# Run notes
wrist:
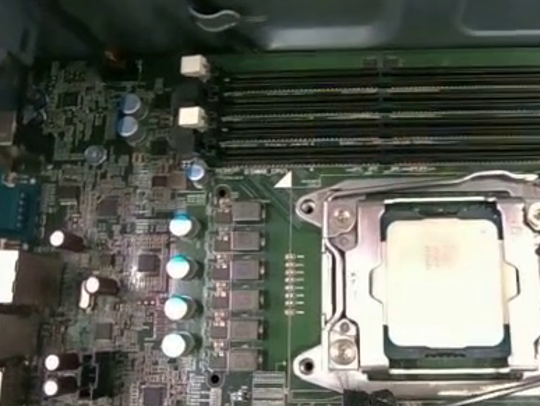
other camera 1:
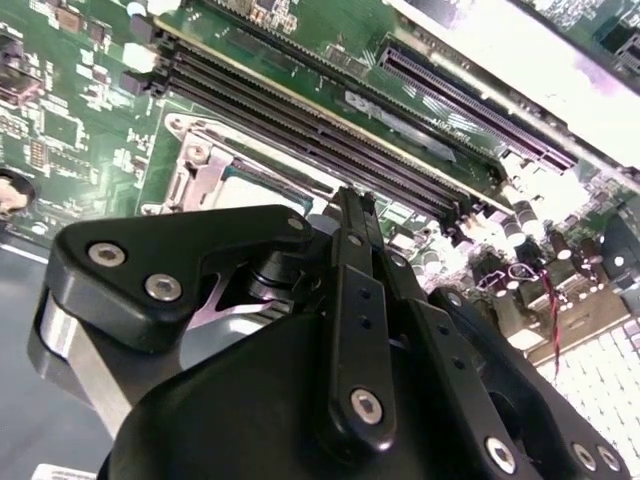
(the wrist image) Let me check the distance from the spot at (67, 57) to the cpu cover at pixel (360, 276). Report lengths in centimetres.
14.5
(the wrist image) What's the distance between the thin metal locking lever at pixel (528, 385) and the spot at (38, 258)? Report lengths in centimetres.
17.0
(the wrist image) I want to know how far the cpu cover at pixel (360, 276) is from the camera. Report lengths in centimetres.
18.7
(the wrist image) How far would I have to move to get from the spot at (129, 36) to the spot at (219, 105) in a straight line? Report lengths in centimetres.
4.4
